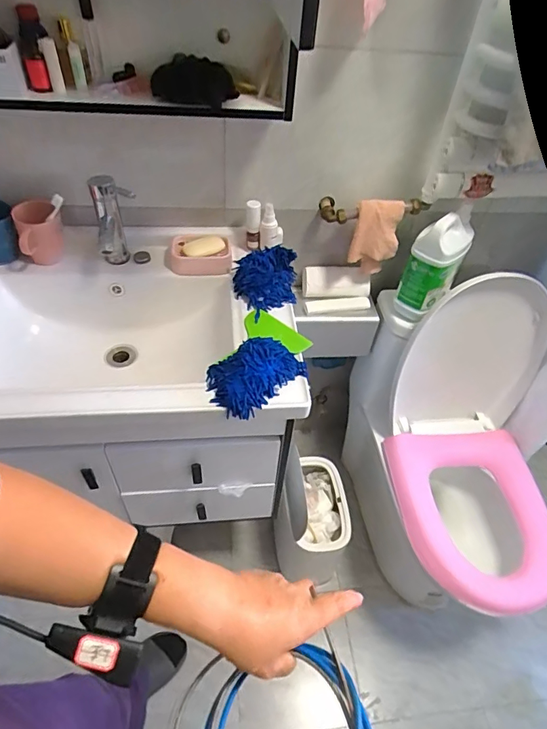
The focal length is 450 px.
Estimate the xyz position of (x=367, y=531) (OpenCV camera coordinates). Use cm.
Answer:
(27.7, 49.3, 133.4)

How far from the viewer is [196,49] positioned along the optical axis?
76.3 centimetres

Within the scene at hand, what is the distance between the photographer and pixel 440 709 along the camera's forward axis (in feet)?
3.64

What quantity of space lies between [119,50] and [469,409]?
1.08 metres

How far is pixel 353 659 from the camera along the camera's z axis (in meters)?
1.18

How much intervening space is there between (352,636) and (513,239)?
1.10m

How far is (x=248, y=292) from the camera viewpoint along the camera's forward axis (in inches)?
34.46

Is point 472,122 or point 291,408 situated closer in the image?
point 291,408

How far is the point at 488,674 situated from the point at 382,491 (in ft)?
1.69

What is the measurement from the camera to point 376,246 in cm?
96.0

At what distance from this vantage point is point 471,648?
1195 millimetres

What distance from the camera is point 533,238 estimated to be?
3.597 feet

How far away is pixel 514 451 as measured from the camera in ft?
3.64

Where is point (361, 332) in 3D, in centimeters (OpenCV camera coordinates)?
(21.2, -7.8, 109.2)

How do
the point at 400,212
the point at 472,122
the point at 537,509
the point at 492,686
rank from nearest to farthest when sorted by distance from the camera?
the point at 472,122 → the point at 400,212 → the point at 537,509 → the point at 492,686

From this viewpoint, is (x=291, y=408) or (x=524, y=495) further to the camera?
(x=524, y=495)

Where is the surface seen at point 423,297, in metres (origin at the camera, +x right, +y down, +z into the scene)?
(0.319, -0.143, 0.966)

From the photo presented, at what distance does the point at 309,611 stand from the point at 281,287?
0.60 metres

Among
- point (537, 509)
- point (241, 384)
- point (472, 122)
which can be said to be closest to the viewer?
point (241, 384)

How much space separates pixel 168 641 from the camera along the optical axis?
3.757ft

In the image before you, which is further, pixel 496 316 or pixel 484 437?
pixel 484 437

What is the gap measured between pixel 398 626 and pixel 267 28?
4.530 feet

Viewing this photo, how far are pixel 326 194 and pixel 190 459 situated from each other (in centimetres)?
62.7
